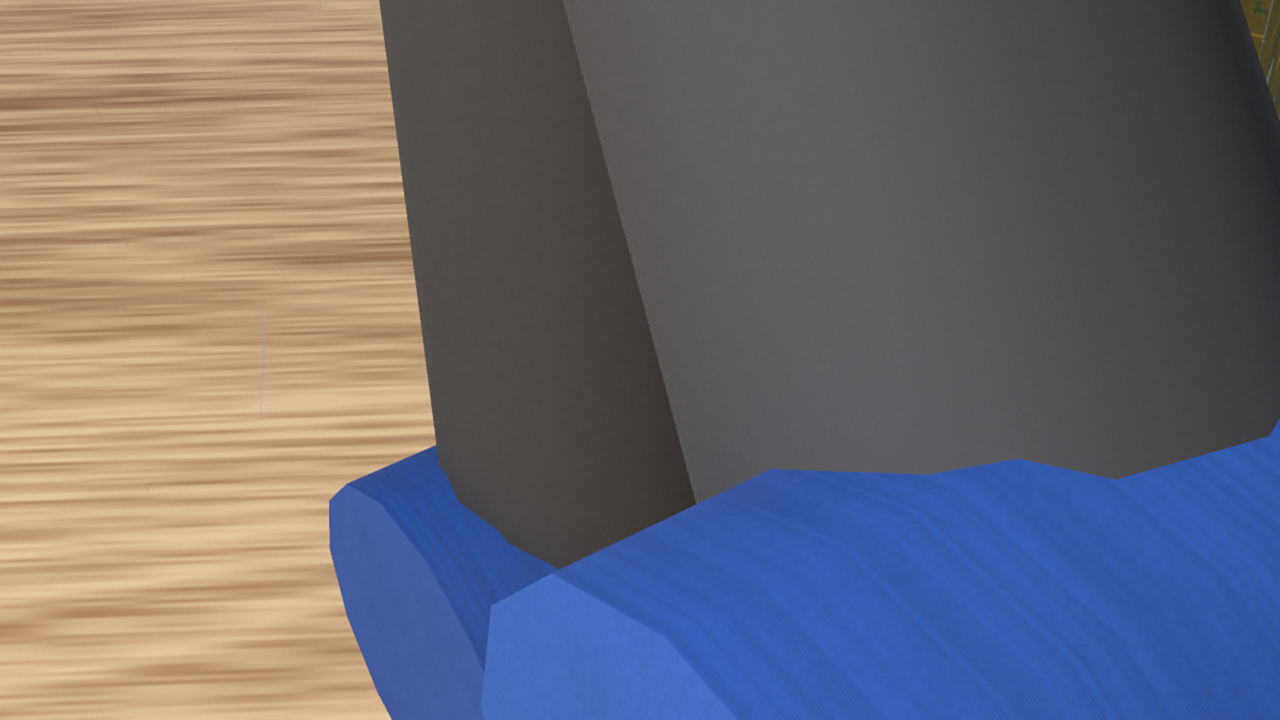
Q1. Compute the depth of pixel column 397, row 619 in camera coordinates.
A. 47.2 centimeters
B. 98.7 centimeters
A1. A.

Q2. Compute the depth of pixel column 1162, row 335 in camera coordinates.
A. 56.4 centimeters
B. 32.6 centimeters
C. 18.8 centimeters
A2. C.

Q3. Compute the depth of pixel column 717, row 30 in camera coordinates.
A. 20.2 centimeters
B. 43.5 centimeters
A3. A.

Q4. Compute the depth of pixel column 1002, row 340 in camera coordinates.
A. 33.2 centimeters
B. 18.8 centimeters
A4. B.

